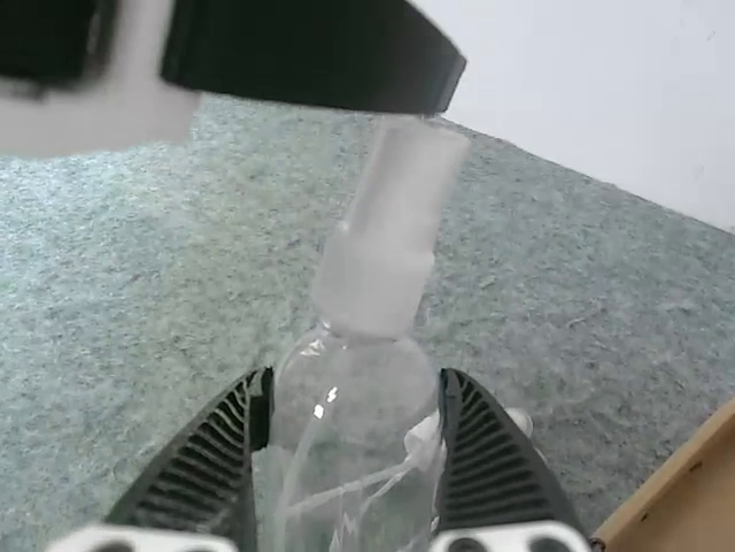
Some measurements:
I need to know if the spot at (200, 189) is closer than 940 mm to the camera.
Yep.

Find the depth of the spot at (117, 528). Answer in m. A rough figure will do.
The camera is 0.07 m from the spot at (117, 528).

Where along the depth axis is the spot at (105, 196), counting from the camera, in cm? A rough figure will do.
Roughly 38 cm.

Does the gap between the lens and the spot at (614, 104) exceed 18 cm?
Yep.

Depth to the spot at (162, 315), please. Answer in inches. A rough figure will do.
Looks like 12 in.

